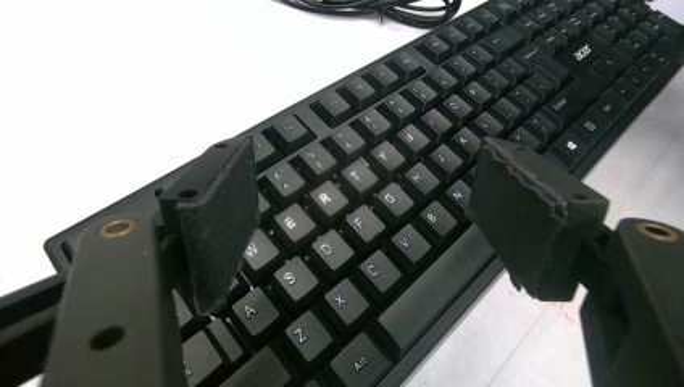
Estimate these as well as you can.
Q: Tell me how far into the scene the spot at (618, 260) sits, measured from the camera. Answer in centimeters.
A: Estimated at 6.3 cm.
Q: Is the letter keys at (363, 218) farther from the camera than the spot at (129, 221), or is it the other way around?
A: The letter keys at (363, 218) is more distant.
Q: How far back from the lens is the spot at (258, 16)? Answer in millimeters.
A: It's 245 mm away.
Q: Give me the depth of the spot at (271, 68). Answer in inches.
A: Roughly 8.7 in.
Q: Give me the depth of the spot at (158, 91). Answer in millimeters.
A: Close to 199 mm.
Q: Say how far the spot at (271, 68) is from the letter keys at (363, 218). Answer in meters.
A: 0.125 m or so.
